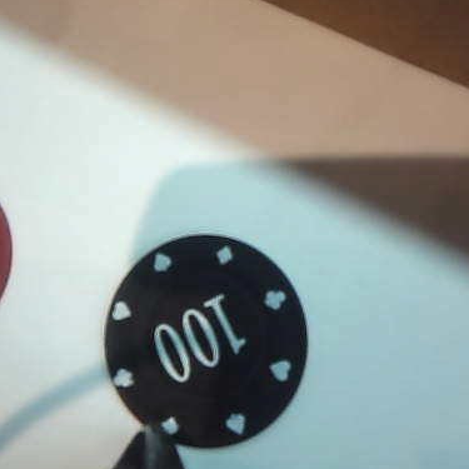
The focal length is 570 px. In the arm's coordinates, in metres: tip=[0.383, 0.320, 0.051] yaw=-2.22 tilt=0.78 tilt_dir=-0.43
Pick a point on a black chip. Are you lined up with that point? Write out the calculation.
Black chip: at (206, 340)
Spot straight below the gripper: (169, 426)
Error right in the picture ≈ 0.007 m
Error up in the picture ≈ 0.015 m
Picture right, in the arm's axes = (cos(yaw), sin(yaw)) = (cos(-2.22), sin(-2.22)) = (-0.605, -0.797)
Picture up, in the arm's axes = (-sin(yaw), cos(yaw)) = (0.797, -0.605)
Move = error right * picture right + error up * picture up = 0.007 * (-0.605, -0.797) + 0.015 * (0.797, -0.605) = (0.008, -0.015) m
Target = tip + move = (0.383, 0.320) + (0.008, -0.015) = (0.391, 0.305) m
Length of the move = sqrt(0.008^2 + (-0.015)^2) = 0.017 m
Lined up (within 0.02 m)? 0.017 < 0.02, so yes
